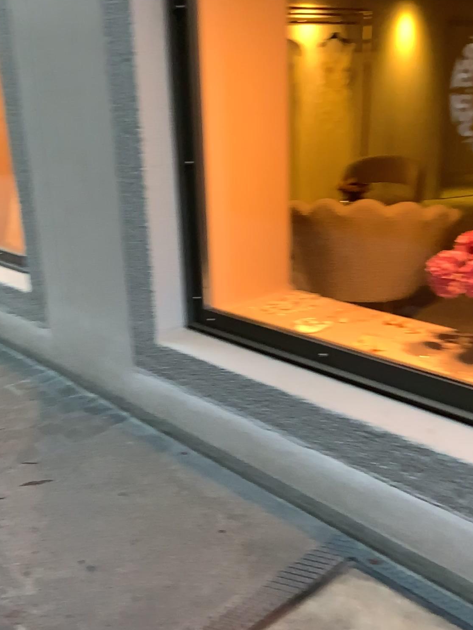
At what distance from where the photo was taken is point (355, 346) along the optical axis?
200 cm

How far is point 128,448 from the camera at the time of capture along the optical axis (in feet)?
8.05

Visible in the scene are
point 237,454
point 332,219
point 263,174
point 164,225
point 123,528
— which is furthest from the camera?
point 332,219

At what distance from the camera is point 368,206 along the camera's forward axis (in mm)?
3212

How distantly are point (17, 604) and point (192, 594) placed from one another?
44 centimetres

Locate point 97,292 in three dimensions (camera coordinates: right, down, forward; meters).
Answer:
(-0.54, -0.09, 2.65)

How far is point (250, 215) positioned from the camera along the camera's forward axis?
2551 millimetres

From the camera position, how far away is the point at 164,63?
87.6 inches

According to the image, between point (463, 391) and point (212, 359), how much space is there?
2.76ft

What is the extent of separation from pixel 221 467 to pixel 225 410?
0.21 m

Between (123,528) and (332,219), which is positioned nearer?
(123,528)

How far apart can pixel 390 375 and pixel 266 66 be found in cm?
125

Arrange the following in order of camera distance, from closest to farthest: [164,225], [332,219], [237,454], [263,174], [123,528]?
[123,528] → [237,454] → [164,225] → [263,174] → [332,219]

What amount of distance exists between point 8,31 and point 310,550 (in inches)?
87.9

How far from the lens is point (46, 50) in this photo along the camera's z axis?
2.51 m

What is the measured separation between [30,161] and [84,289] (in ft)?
1.92

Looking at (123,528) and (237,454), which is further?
(237,454)

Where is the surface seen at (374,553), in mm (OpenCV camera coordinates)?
(371, 641, 1817)

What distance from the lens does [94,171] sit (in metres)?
2.47

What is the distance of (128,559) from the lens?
1831mm

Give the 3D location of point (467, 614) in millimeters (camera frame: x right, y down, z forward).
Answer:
(542, 704, 1591)

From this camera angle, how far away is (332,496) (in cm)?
191
